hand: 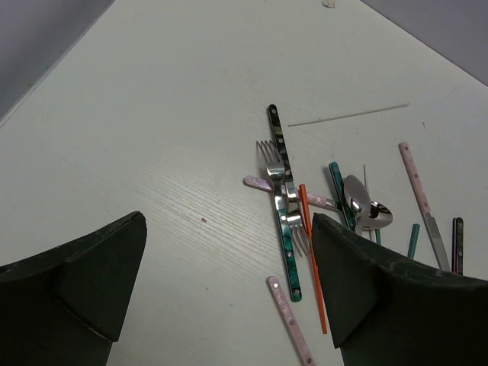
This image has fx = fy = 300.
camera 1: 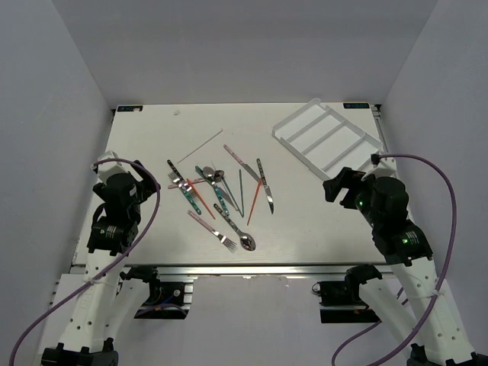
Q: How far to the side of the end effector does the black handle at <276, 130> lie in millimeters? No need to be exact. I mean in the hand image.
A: For the black handle at <276, 130>: 55mm right.
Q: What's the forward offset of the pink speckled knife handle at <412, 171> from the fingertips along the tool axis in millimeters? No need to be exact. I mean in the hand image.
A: Approximately 229mm.
